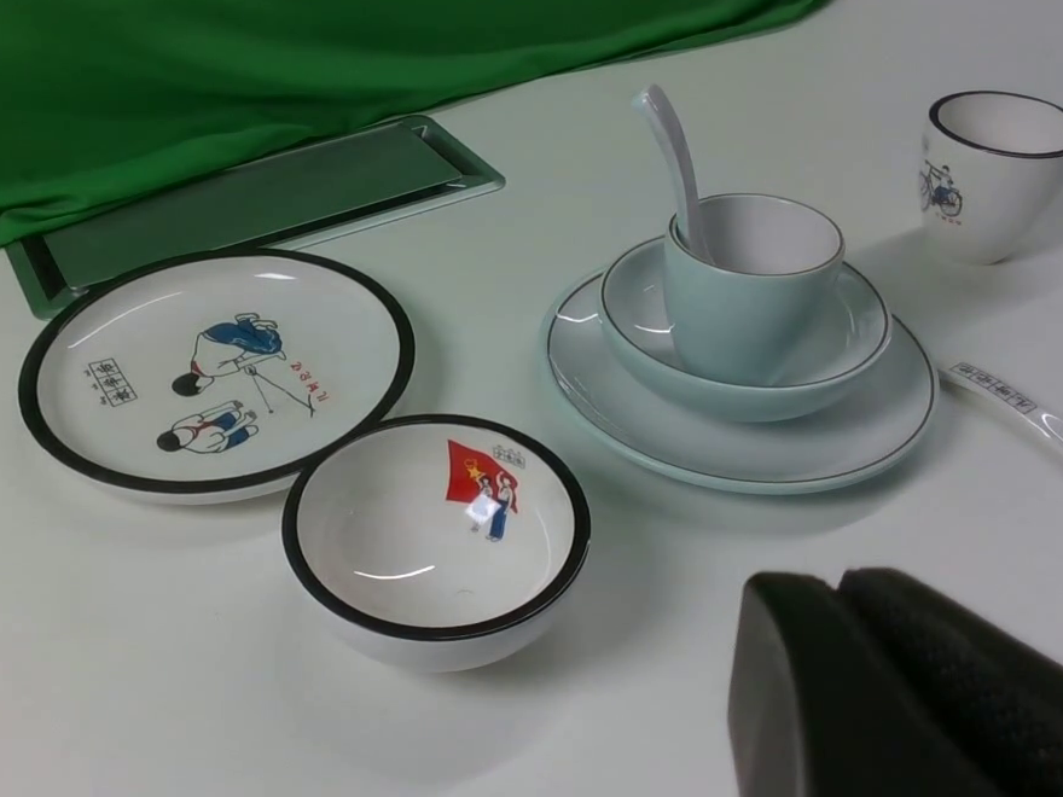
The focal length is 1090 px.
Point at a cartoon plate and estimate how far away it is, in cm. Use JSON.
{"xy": [230, 358], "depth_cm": 56.4}
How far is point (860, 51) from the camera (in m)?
0.843
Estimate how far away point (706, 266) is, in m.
0.465
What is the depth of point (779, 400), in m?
0.482
